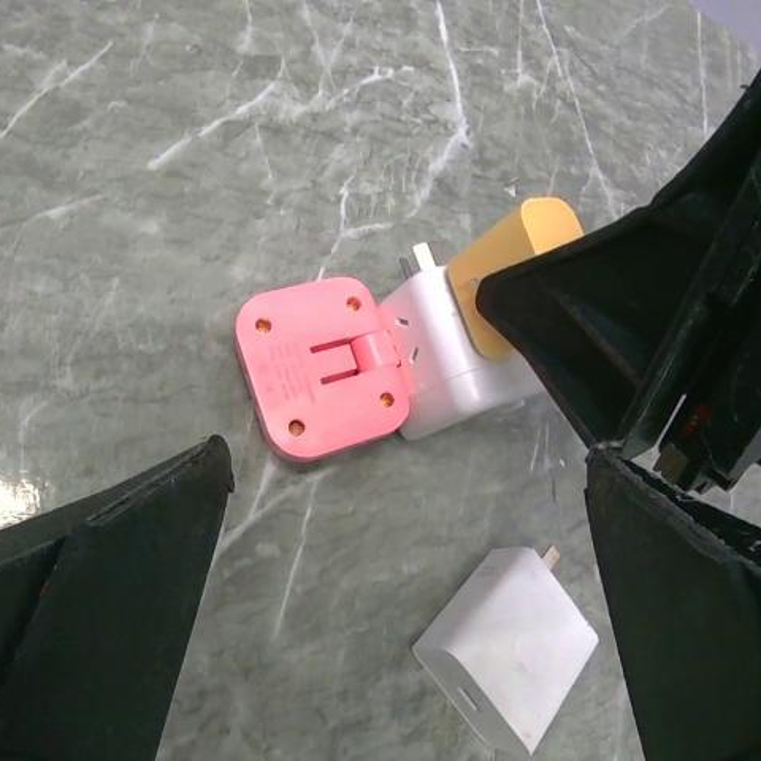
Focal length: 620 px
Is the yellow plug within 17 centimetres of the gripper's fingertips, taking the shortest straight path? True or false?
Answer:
True.
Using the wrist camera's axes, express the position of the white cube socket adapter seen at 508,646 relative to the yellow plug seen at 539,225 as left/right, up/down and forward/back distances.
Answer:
Left: 0.6 centimetres / down: 14.8 centimetres / forward: 3.3 centimetres.
